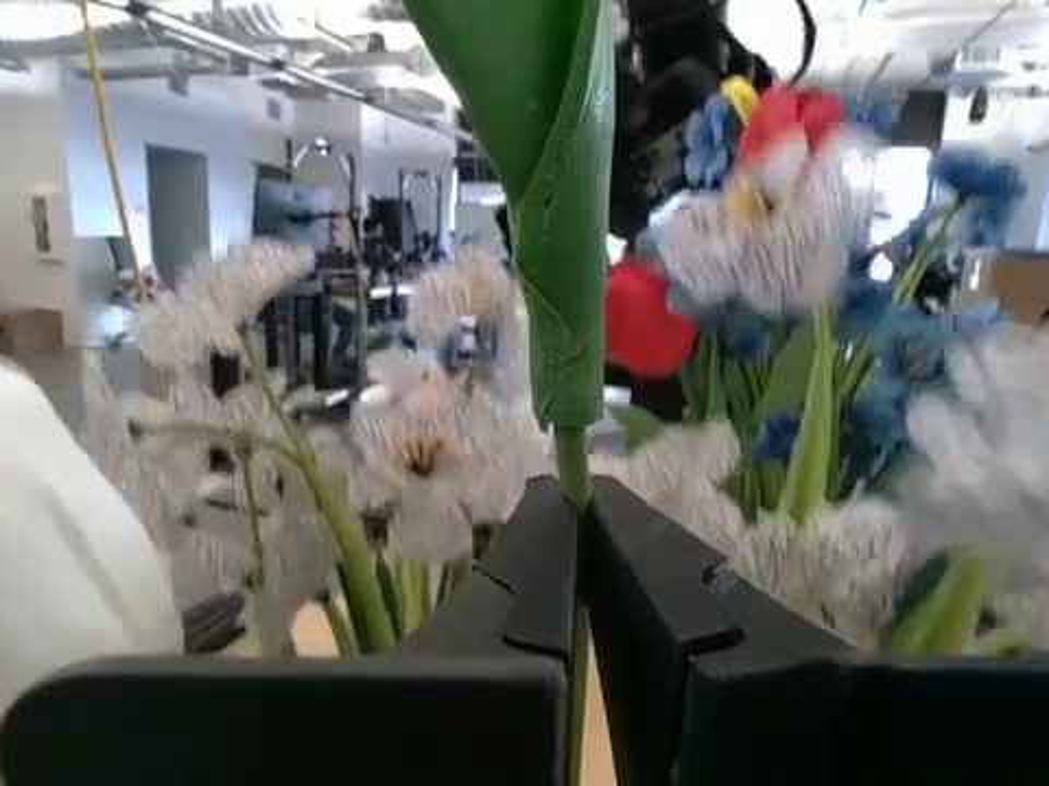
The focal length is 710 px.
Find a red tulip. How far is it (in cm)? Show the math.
Location: (650, 335)
Edges: (651, 267), (651, 376)
Span in pixels = 376 − 267 = 109 px
Real span ≈ 4.2 cm
Distance = focal length × real span / span in pixels = 710 × 4.2 / 109 = 27.4 cm
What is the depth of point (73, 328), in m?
4.936
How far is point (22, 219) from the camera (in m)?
4.802
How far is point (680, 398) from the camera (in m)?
0.285
